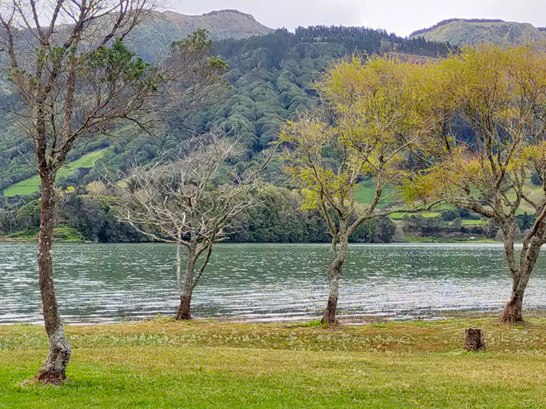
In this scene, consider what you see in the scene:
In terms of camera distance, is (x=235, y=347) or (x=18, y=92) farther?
(x=235, y=347)

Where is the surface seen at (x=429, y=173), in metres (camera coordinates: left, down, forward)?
(-9.36, -1.84, 34.04)

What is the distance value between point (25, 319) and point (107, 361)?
2567cm

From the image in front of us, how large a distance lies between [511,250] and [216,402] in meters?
23.4

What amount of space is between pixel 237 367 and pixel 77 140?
318 inches

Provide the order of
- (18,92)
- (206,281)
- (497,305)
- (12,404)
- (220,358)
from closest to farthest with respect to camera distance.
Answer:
1. (12,404)
2. (18,92)
3. (220,358)
4. (497,305)
5. (206,281)

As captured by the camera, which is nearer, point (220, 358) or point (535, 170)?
point (220, 358)

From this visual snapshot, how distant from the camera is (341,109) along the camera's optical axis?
1199 inches

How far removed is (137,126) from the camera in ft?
54.4

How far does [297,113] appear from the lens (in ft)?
113

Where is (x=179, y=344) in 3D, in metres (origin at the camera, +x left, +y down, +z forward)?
(4.04, 6.06, 24.45)

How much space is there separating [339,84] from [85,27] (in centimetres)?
1947

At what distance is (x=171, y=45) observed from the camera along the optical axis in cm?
1513

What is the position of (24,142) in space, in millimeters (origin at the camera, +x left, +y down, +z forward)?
(6921, -1725, 15705)

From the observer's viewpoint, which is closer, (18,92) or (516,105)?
(18,92)

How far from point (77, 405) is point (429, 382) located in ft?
29.9

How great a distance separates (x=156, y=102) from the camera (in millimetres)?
15396

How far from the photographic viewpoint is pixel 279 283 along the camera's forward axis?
6933 centimetres

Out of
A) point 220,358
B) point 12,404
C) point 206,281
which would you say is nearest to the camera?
point 12,404

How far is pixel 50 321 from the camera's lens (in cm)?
1362

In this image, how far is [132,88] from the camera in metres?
13.8

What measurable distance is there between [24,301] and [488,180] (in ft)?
131

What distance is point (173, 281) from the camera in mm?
69405
